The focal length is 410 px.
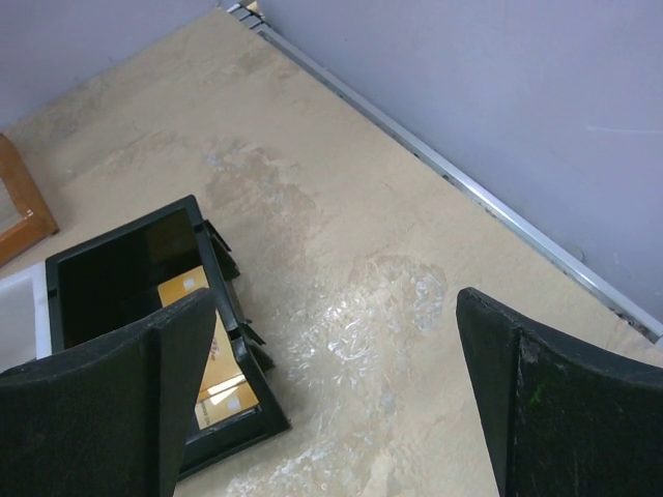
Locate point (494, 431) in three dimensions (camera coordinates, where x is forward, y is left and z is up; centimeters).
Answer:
(11.6, -4.5, -5.1)

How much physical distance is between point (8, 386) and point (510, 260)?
33.6 cm

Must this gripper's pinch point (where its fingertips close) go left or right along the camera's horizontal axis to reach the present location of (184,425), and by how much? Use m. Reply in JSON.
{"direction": "left", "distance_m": 0.044}

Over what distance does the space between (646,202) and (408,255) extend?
17.4 centimetres

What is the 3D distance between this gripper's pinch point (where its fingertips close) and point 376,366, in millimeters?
177

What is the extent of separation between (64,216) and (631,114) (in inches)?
20.00

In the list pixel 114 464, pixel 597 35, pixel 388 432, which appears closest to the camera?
pixel 114 464

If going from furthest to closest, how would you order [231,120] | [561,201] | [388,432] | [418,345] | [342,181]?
1. [231,120]
2. [342,181]
3. [561,201]
4. [418,345]
5. [388,432]

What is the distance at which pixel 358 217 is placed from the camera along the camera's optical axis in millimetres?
375

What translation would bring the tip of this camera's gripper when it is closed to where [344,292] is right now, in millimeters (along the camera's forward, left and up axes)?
(192, -6, -16)

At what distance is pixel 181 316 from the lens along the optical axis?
0.118 meters

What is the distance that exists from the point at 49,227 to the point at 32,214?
1.9 centimetres

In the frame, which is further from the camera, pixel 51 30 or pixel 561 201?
pixel 51 30

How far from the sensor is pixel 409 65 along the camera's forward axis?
15.74 inches

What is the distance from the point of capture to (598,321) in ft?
0.997

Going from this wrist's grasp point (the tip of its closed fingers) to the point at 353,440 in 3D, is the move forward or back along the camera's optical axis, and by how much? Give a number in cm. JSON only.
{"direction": "forward", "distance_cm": 13.7}

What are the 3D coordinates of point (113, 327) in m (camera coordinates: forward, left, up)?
(0.333, 0.186, -0.061)

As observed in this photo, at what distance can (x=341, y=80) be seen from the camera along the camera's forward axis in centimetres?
52.7

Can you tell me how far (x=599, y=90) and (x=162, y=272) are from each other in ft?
1.172

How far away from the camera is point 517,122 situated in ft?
1.087

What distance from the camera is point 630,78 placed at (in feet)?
0.787

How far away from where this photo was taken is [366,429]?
28.9 cm

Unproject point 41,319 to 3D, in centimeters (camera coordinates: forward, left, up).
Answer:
(27.7, 20.4, -4.5)

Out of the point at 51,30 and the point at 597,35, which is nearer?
the point at 597,35

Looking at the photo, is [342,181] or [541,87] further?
[342,181]

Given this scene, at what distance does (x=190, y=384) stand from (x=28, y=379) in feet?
0.192

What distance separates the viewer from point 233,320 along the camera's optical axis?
25.6cm
